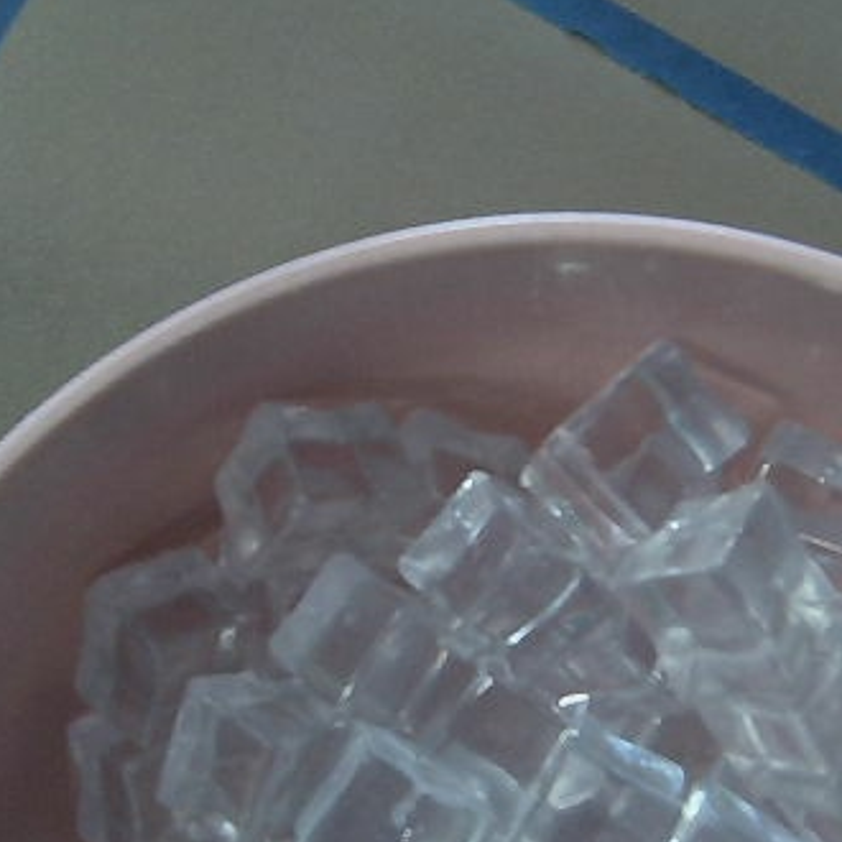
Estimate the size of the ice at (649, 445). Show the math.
True size ≈ 2.8 cm
Endpoints: (562, 519), (713, 393)
Apparent size = sqrt((713 - 562)^2 + (519 - 393)^2) = 197 px
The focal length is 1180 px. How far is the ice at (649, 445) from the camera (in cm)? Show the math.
Distance = focal length * true size / apparent size = 1180 * 2.8 / 197 = 16.8 cm
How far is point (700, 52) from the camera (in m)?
0.24
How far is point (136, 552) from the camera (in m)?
0.19
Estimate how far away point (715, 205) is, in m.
0.24
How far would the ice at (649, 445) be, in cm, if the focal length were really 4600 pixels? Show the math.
Distance = focal length * true size / apparent size = 4600 * 2.8 / 197 = 65.4 cm
